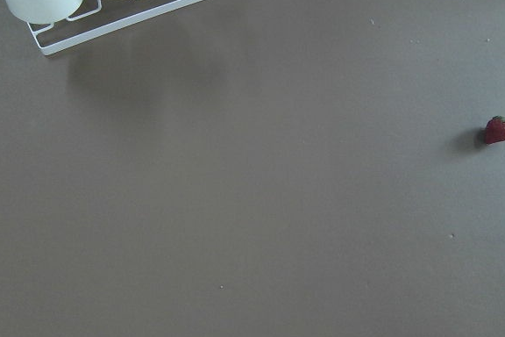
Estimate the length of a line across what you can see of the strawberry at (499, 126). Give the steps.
Physical size ≈ 3.2 cm
Edges: (499, 116), (499, 141)
Size in pixels = 141 - 116 = 25 px
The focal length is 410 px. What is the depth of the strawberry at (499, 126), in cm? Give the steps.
Depth = focal length * physical size / size in pixels = 410 * 3.2 / 25 = 52.5 cm
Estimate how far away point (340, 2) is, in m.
0.580
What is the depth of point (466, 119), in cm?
54.2
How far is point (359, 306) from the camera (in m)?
0.444
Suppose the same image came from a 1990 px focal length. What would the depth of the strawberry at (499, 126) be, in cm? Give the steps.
Depth = focal length * physical size / size in pixels = 1990 * 3.2 / 25 = 254.7 cm
